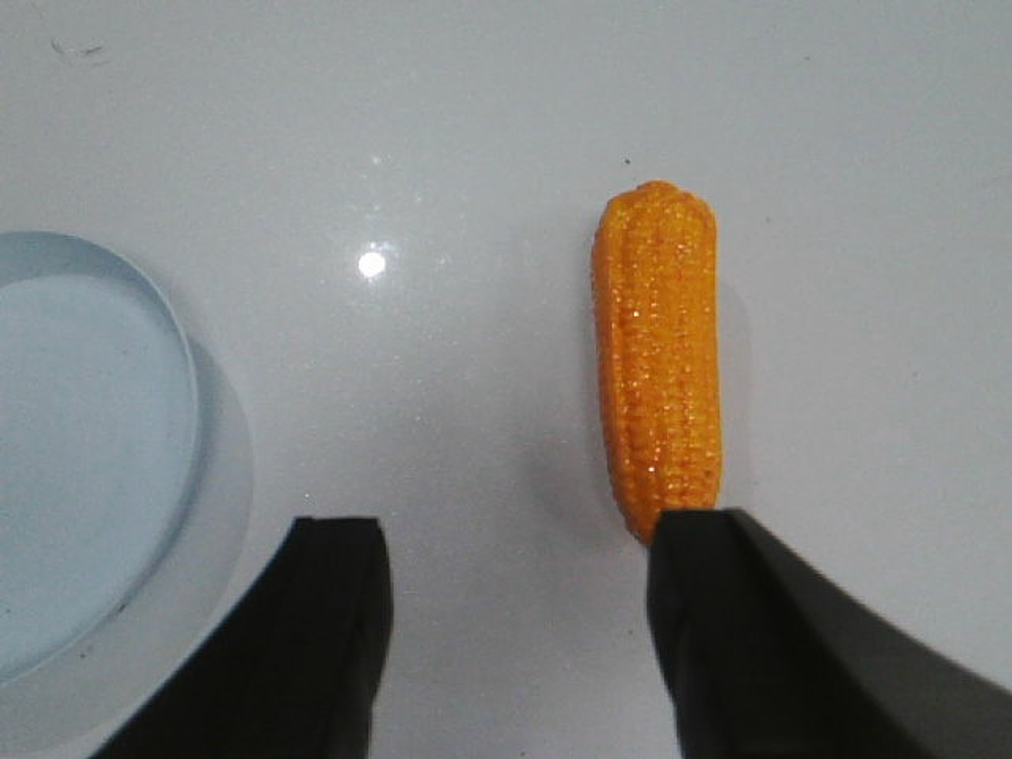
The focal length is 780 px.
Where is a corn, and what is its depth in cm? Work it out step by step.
Position in the image: (655, 244)
Endpoints: (598, 363), (717, 360)
Size in pixels = √((717 - 598)² + (363 - 360)²) = 119 px
Physical size ≈ 4.0 cm
Depth = focal length × physical size / size in pixels = 780 × 4.0 / 119 = 26.2 cm
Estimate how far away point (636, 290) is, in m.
0.27
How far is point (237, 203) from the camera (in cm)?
35.5
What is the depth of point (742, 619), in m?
0.09
